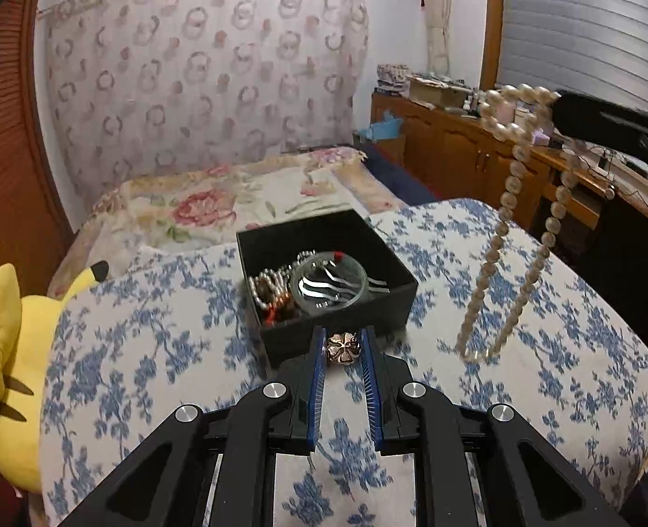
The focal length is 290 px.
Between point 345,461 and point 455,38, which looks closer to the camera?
point 345,461

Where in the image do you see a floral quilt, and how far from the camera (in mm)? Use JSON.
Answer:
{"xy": [213, 207], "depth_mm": 1005}

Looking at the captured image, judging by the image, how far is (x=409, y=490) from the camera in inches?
5.69

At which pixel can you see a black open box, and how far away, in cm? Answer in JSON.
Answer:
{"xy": [335, 319], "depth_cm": 20.6}

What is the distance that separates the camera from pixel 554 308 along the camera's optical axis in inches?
10.24

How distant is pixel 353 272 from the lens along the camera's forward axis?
10.82 inches

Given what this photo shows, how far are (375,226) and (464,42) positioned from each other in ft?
6.721

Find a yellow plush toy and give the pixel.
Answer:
(12, 366)

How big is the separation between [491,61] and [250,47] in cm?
160.5

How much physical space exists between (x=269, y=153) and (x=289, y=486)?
6.985 ft

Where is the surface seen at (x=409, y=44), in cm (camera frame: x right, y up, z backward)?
(66.0, 180.0, -178.4)

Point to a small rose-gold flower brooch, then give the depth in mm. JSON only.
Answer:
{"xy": [341, 348], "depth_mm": 128}

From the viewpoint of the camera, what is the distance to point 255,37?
143.2cm

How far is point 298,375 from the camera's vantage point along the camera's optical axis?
0.088 m

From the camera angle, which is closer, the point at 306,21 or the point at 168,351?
the point at 168,351

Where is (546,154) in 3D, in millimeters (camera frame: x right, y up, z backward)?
(999, 500, -950)

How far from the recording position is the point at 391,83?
1.819 metres

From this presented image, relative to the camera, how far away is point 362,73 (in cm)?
187.0

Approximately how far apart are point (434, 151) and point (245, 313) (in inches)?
66.85

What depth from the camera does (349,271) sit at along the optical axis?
0.920 feet

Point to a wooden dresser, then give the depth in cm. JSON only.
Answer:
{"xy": [462, 150], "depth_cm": 140.3}

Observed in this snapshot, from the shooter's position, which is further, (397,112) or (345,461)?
(397,112)
